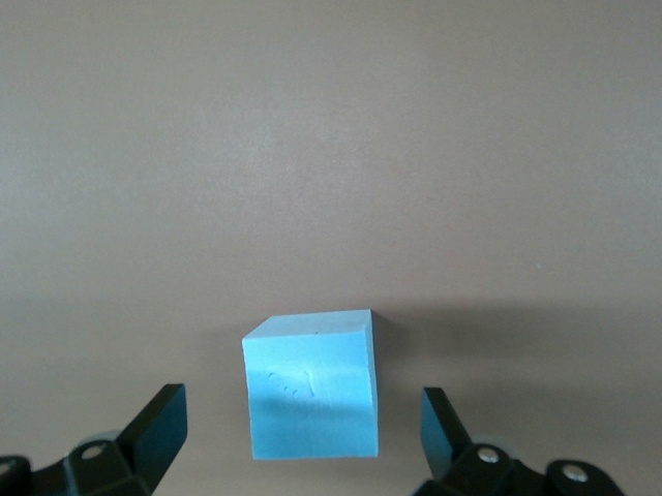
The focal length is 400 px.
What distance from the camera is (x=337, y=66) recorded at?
0.239m

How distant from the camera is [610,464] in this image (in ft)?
0.740

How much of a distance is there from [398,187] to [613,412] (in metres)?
0.177

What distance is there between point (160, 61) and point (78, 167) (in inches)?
3.42

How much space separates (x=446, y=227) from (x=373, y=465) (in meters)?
0.149

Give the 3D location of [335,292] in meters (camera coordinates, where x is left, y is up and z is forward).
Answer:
(-0.001, -0.026, 0.241)

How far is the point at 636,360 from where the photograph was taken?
0.223m

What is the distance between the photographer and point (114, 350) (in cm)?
25.7

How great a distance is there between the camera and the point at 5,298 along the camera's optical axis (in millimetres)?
264

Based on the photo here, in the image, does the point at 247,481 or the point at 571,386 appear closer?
the point at 571,386

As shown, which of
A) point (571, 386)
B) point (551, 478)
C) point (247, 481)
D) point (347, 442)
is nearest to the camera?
point (551, 478)

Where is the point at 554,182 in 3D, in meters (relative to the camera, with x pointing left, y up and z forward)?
(-0.126, 0.038, 0.227)

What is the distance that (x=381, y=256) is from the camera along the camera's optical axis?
0.238m

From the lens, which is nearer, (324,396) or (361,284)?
(324,396)

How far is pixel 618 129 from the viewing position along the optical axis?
0.222 meters

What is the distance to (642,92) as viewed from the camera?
0.221m

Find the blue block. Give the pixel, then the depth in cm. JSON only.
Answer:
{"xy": [310, 384], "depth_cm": 18.3}

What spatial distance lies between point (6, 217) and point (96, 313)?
0.089 meters
